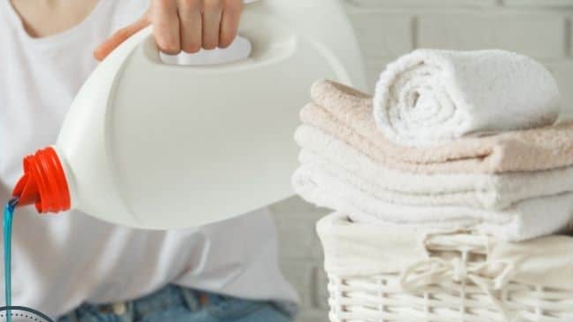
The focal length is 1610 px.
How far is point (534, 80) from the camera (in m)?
1.385
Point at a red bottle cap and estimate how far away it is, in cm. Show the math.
Position in the image: (43, 183)
Edge pixels: (37, 150), (49, 212)
Size in pixels = √((49 − 37)² + (212 − 150)²) = 63 px
Actual size ≈ 5.9 cm
Depth = focal length × actual size / size in pixels = 1610 × 5.9 / 63 = 150.8 cm
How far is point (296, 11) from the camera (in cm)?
158.7
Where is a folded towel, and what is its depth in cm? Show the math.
Position in the image: (462, 95)
Edge pixels: (374, 101), (558, 88)
Size in pixels = √((558 − 374)² + (101 − 88)²) = 184 px
Actual size ≈ 15.6 cm
Depth = focal length × actual size / size in pixels = 1610 × 15.6 / 184 = 136.5 cm
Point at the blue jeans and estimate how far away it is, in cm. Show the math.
Position in the image: (182, 311)
Edge pixels: (60, 317), (290, 317)
Size in pixels = 290 − 60 = 230 px
Actual size ≈ 30.8 cm
Depth = focal length × actual size / size in pixels = 1610 × 30.8 / 230 = 215.6 cm
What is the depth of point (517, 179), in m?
1.313
